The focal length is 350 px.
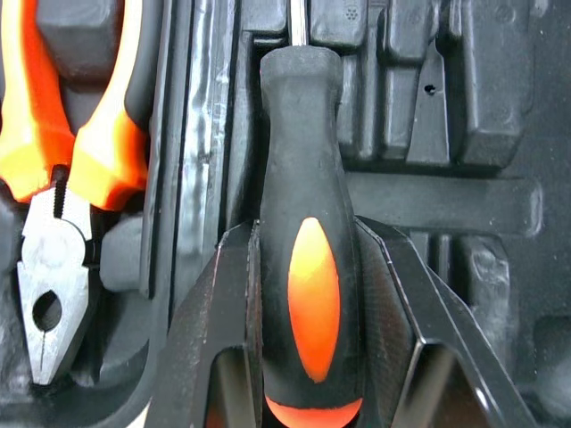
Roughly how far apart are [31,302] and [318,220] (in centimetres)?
9.3

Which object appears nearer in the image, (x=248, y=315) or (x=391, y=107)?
(x=248, y=315)

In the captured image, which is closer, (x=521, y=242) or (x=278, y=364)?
(x=278, y=364)

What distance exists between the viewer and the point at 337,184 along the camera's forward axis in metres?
0.089

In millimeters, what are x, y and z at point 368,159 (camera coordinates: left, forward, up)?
(-25, 107, 17)

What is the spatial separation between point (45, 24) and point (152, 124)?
0.051 metres

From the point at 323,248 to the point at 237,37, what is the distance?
6.6cm

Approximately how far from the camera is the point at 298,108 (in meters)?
0.094

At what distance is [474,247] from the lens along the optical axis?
102 millimetres

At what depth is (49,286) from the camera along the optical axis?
10.6 centimetres

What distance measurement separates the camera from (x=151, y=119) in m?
0.106

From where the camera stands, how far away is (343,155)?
0.104 metres

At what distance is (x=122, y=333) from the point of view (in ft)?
0.373

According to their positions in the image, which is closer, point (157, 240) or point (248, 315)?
point (248, 315)

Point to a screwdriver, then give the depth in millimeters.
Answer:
[303,134], 92 millimeters

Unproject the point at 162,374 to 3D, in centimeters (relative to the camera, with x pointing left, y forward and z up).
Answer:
(2.0, 5.5, -2.5)

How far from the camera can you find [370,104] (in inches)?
4.14
